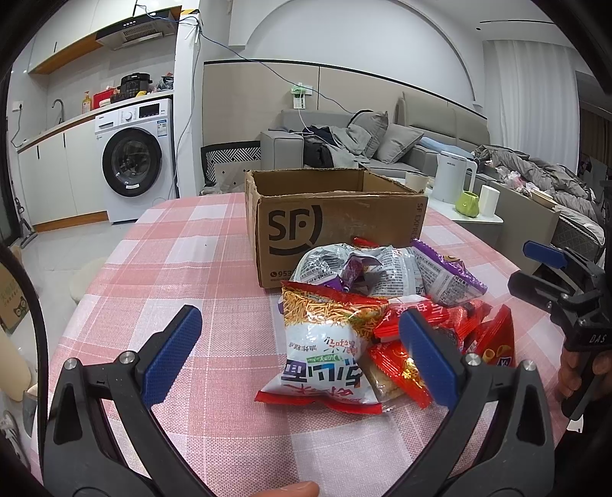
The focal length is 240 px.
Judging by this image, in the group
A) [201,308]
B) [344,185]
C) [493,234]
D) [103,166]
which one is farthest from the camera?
[103,166]

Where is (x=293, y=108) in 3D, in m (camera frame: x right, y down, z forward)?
(-0.061, -1.350, 2.127)

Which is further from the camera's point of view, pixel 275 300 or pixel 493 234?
pixel 493 234

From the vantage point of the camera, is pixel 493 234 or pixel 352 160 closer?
pixel 493 234

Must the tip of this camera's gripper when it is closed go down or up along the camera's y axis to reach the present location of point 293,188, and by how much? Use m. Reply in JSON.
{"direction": "up", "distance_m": 0.140}

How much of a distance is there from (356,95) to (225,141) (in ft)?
4.951

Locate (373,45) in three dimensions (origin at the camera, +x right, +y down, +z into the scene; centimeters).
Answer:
(88.2, -235.4, 198.3)

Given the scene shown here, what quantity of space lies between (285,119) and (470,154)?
2.348m

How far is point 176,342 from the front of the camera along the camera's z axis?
8.2 centimetres

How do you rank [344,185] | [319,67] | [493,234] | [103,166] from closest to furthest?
[344,185] < [493,234] < [103,166] < [319,67]

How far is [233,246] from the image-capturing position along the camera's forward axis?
433 millimetres

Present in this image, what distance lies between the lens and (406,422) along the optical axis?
0.155 metres

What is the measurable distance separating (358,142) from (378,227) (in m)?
1.982

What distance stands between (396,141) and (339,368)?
2406mm

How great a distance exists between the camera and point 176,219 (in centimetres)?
53.9

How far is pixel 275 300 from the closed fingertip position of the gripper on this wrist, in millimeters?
191

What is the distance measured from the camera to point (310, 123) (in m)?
2.134

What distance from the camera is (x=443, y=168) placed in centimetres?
111.6

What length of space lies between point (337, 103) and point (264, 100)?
789 mm

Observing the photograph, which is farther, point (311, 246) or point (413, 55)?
point (413, 55)

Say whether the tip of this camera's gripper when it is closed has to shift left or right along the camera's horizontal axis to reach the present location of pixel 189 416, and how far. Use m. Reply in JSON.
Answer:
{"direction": "left", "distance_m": 0.100}

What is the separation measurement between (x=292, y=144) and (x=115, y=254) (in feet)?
5.143

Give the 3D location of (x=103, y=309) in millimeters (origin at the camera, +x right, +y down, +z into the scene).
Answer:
(-283, 98, 241)

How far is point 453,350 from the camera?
69 millimetres

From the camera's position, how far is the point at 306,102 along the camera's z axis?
2.146 m

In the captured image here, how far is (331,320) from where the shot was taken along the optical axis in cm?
18.5

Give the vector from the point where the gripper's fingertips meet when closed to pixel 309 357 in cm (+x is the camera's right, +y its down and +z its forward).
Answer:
(0.8, 5.6, 3.8)
